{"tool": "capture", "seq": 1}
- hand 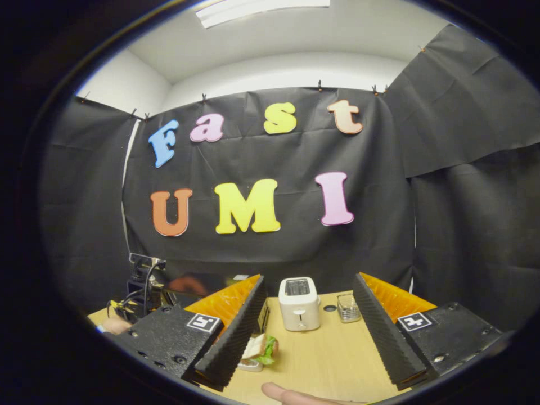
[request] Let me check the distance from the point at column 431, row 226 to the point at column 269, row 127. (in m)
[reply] 1.062
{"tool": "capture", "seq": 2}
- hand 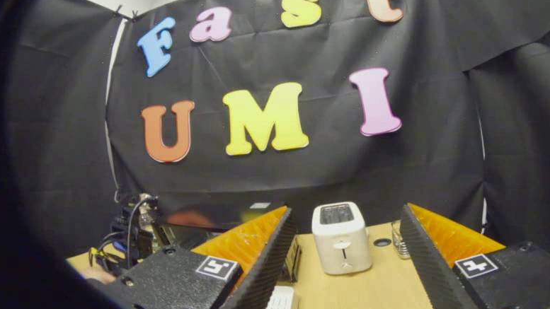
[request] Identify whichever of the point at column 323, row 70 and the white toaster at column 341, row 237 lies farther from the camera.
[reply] point at column 323, row 70
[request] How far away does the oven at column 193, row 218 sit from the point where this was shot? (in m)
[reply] 0.634
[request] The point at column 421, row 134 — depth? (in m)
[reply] 0.771
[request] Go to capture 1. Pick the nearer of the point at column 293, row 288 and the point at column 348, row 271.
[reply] point at column 293, row 288
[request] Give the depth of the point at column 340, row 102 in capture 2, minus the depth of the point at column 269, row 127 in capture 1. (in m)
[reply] -0.131
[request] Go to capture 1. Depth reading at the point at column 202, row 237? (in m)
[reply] 0.959
